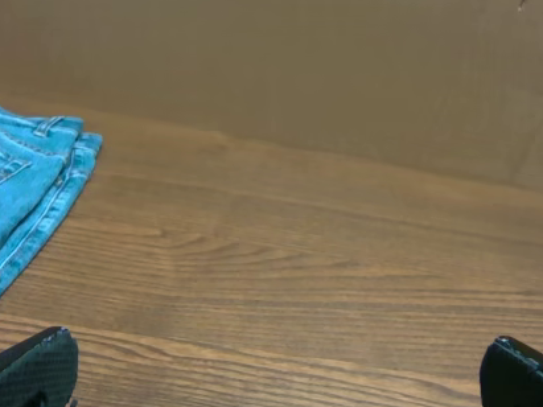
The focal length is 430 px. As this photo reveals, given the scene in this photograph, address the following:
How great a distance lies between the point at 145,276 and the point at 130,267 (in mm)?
17

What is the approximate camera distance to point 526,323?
1.213 ft

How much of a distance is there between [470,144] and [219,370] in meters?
0.495

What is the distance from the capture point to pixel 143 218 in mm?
405

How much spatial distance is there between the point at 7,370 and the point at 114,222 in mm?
333

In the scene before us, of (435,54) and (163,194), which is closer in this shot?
(163,194)

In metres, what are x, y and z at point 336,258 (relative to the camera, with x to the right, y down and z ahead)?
(0.061, 0.052, 0.404)

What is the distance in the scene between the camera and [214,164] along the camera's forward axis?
52.1 centimetres

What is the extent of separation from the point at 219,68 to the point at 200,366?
40.1cm

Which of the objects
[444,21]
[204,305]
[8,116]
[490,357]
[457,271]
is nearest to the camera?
[490,357]

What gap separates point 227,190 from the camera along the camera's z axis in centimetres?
47.5

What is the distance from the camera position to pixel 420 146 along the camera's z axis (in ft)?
1.999

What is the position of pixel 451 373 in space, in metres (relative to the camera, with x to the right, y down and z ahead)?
(0.131, 0.124, 0.308)

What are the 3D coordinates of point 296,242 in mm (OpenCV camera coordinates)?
(24, 38, 416)

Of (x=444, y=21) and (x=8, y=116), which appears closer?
(x=8, y=116)

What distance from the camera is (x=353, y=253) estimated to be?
0.417 metres

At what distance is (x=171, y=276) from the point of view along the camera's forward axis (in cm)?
34.6

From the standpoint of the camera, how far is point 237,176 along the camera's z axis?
50.8 centimetres

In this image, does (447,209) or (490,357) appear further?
(447,209)

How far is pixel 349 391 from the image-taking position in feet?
0.927

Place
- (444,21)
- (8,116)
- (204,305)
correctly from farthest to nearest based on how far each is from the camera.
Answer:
(444,21), (8,116), (204,305)

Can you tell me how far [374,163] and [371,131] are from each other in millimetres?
45

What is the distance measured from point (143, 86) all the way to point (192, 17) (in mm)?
116
